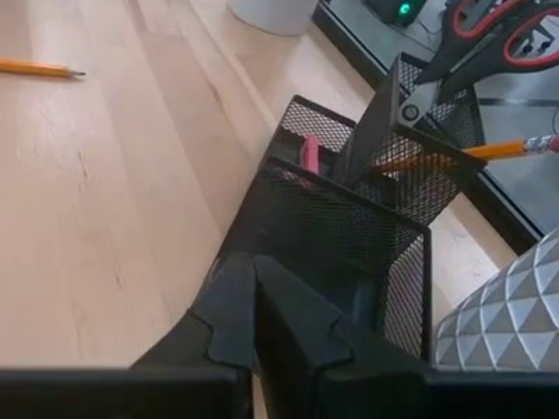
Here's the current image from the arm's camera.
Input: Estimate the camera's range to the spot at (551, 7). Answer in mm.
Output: 294 millimetres
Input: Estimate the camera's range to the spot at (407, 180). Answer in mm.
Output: 270 millimetres
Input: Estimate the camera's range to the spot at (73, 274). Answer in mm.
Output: 223 millimetres
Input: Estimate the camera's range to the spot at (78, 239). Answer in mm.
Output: 238 millimetres
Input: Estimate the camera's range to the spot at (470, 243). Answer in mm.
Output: 372 millimetres
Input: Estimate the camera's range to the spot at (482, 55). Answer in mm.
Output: 307 millimetres
